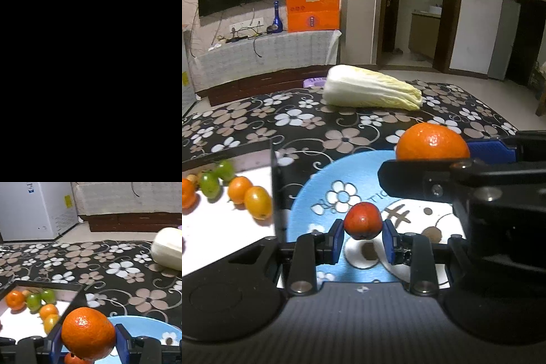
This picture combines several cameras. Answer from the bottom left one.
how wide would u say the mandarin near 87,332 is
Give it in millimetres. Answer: Something like 32 millimetres.
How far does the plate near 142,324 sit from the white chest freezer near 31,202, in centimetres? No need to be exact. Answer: They're about 191 centimetres apart.
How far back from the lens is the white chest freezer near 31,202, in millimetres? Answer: Close to 1888 millimetres.
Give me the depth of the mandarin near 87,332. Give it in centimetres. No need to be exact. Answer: Around 12 centimetres.
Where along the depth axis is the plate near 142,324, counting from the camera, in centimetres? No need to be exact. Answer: It's about 28 centimetres away.
